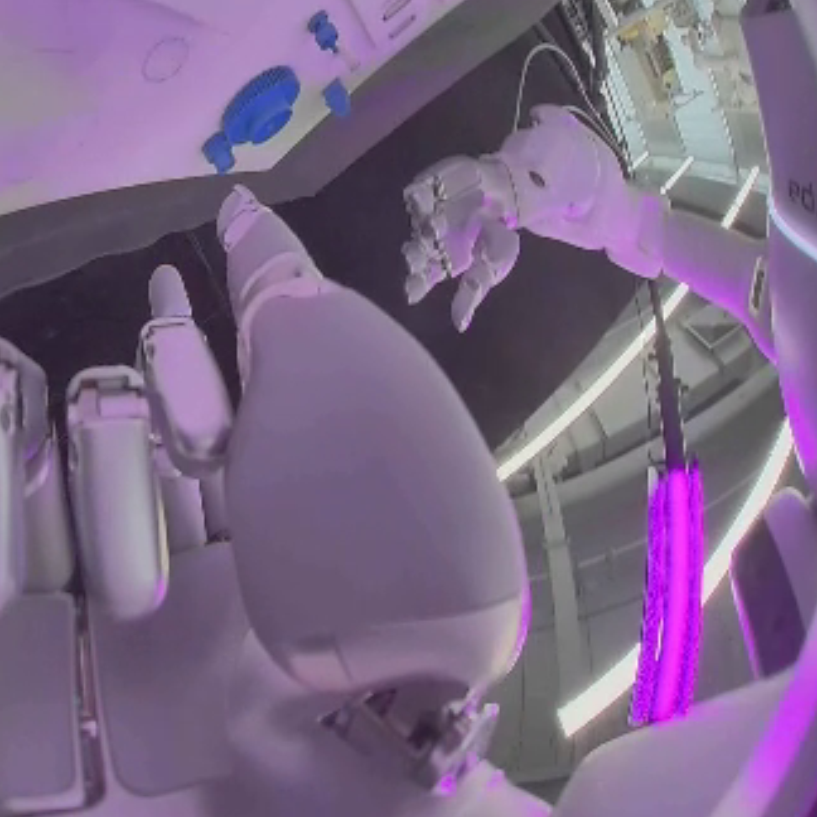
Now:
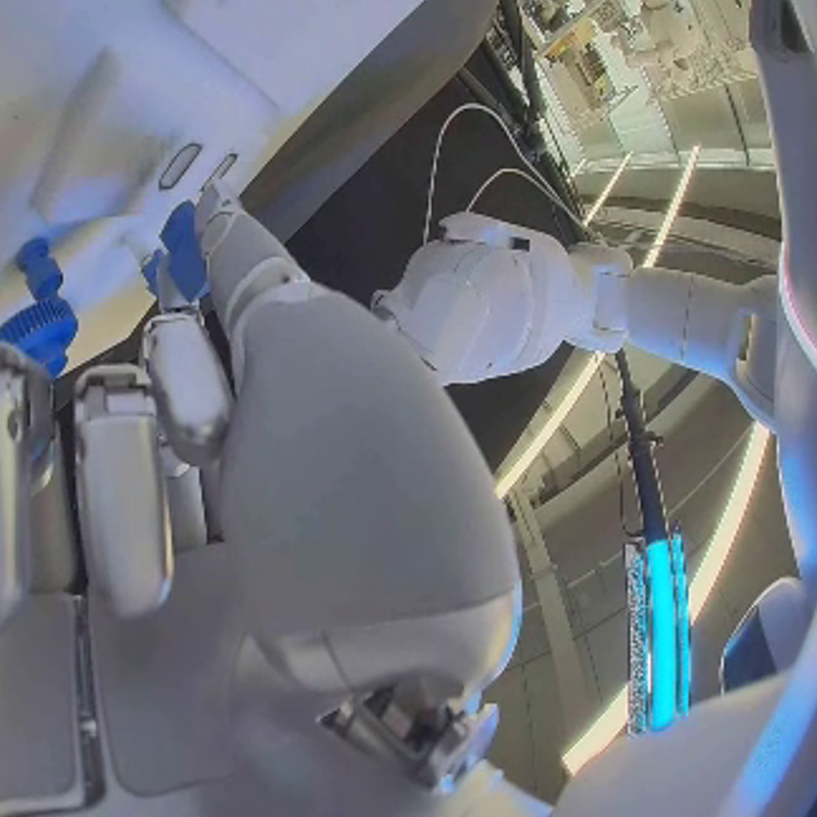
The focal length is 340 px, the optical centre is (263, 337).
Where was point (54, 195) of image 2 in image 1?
out of view
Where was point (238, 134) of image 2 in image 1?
[417, 10]
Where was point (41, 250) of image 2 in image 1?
[325, 24]
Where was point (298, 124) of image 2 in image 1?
[434, 23]
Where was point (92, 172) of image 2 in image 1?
out of view
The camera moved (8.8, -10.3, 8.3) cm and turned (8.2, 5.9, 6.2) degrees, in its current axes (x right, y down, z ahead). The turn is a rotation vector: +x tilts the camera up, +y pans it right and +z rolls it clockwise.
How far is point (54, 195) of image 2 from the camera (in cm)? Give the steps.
Same point in image 1: out of view, so can't triangulate
Depth by eye ≈ 9.4 cm
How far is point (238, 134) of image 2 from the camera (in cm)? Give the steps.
Same point in image 1: (417, 10)
Lens distortion: too large to triangulate
Depth by eye ≈ 15.8 cm
